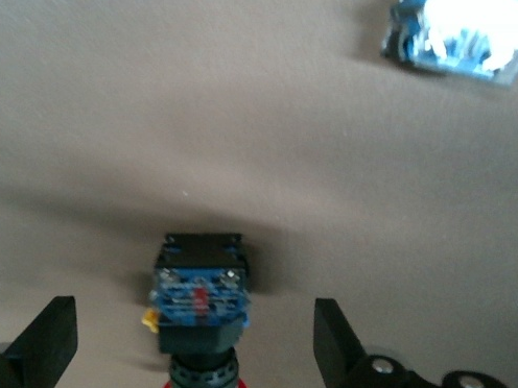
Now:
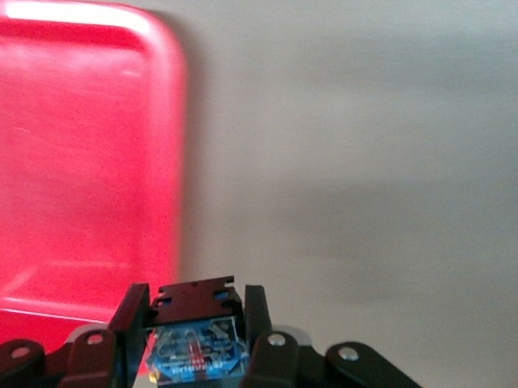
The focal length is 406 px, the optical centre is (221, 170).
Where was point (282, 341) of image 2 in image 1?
on the gripper
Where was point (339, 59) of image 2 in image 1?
out of view
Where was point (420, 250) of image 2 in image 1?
[44, 132]
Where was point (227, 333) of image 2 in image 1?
moved
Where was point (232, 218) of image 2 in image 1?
out of view
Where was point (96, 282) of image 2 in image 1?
out of view
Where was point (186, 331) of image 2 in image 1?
moved
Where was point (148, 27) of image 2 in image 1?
out of view
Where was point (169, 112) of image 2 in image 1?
out of view
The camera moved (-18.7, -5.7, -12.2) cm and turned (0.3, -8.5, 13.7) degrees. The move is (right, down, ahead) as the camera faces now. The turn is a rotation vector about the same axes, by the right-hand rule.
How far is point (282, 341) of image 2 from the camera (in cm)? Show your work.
Same point in image 1: it moves with the camera, so can't triangulate
Estimated depth ~ 11.6 cm
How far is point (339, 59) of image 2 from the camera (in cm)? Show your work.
Same point in image 1: out of view, so can't triangulate
Estimated depth ~ 25.0 cm
